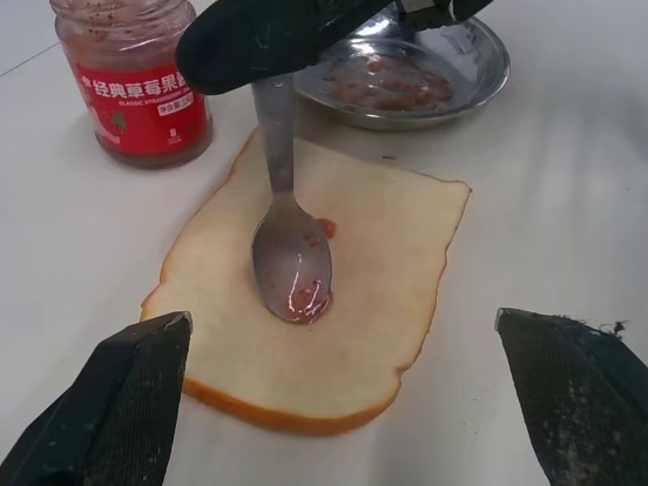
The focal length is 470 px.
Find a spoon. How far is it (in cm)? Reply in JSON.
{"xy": [290, 251], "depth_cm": 17.4}
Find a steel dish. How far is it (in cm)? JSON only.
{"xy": [484, 82], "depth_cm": 25.8}
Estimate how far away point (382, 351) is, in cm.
16.4
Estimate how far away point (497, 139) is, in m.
0.252
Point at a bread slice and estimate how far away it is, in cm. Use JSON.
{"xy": [378, 270], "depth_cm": 18.4}
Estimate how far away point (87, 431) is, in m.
0.061
